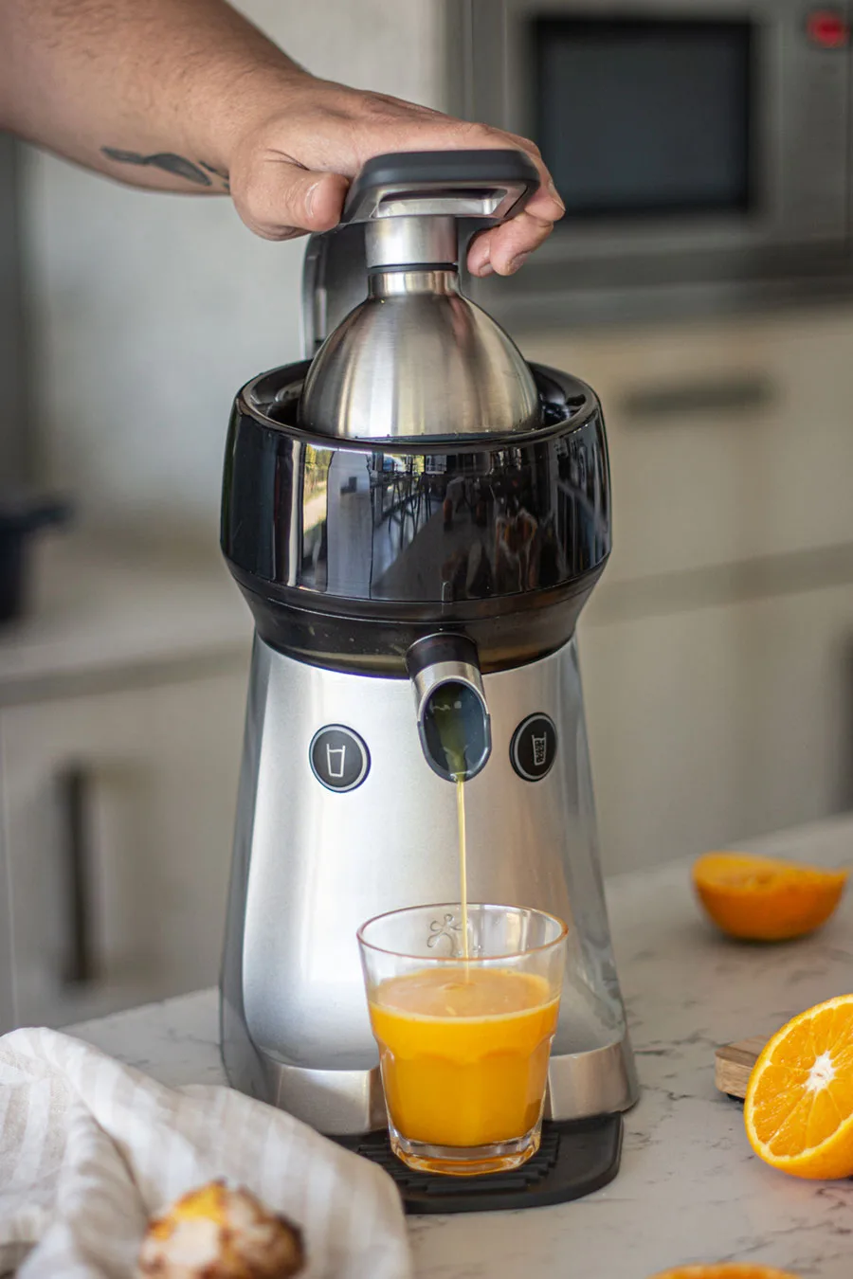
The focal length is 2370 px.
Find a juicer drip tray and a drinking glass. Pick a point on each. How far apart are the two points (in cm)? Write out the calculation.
Juicer drip tray: pixel (516, 1188), depth ≈ 87.6 cm
Drinking glass: pixel (463, 1030), depth ≈ 87.1 cm
Offset across the image ≈ 6.2 cm
Depth offset = 87.6 − 87.1 = 0.5 cm
Distance = √(offset across the image² + depth offset²) = √(6.2² + 0.5²) = 6.2 cm
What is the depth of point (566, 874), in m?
0.96
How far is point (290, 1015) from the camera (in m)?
0.95
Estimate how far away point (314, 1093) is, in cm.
93.0
